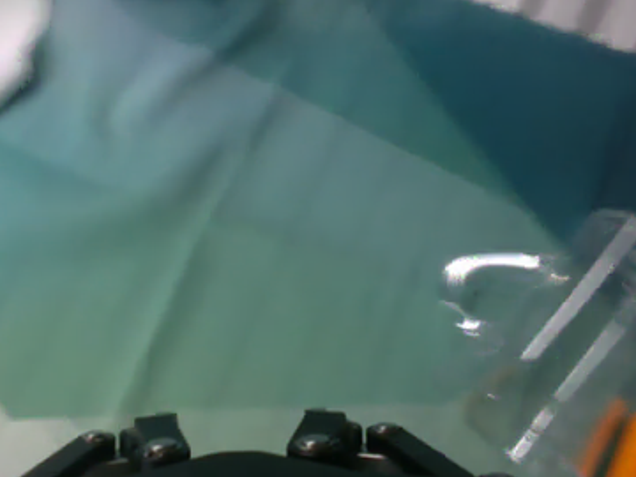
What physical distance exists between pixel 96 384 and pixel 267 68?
0.773 ft

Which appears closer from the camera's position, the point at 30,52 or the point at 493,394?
the point at 493,394

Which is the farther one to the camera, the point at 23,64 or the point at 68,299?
the point at 23,64

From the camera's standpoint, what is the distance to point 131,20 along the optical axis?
0.558m

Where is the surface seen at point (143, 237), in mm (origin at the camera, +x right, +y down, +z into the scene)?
(-113, 0, 512)

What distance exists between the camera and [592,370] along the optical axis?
0.469 metres

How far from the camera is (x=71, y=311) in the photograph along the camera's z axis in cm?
50.3

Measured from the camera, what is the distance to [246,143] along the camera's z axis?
20.65 inches

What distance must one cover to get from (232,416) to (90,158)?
198 millimetres

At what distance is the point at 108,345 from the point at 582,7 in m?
0.376

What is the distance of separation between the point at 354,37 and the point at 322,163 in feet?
0.303

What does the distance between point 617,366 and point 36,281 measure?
1.167 ft

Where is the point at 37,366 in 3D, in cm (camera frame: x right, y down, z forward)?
(-17.6, 8.1, 49.5)

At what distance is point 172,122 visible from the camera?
53.3 cm

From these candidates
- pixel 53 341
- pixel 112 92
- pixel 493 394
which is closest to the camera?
pixel 493 394

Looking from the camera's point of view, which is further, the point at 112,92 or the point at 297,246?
the point at 112,92

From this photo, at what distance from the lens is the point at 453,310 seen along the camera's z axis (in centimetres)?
48.4

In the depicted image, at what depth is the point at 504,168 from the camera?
19.89 inches

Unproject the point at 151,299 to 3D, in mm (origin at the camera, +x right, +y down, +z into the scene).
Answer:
(-106, 39, 501)

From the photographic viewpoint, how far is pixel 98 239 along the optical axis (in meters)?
0.515

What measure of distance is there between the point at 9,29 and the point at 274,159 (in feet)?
0.735

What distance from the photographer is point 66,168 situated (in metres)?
0.530

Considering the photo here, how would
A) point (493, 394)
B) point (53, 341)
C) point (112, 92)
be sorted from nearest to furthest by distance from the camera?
1. point (493, 394)
2. point (53, 341)
3. point (112, 92)
